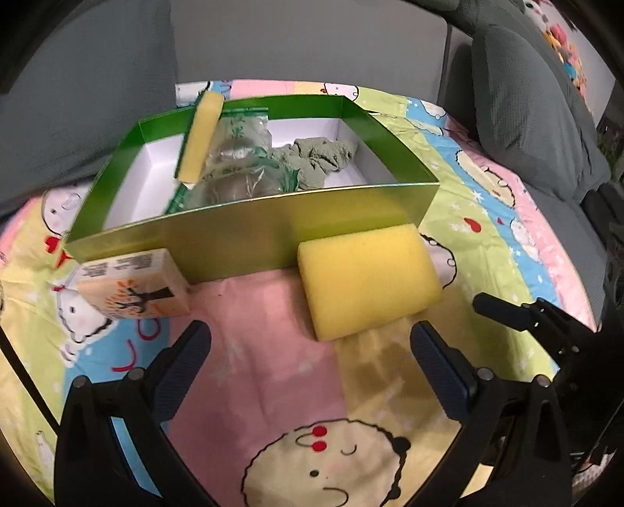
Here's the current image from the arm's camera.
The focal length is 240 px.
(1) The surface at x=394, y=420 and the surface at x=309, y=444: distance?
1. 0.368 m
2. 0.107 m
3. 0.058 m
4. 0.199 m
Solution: 3
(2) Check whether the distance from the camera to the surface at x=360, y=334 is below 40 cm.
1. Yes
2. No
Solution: 1
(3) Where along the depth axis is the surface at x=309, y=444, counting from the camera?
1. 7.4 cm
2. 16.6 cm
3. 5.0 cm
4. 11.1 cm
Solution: 4
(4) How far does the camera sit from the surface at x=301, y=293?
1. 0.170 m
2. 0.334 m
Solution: 1
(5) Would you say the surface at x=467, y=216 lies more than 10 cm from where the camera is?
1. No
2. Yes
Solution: 2
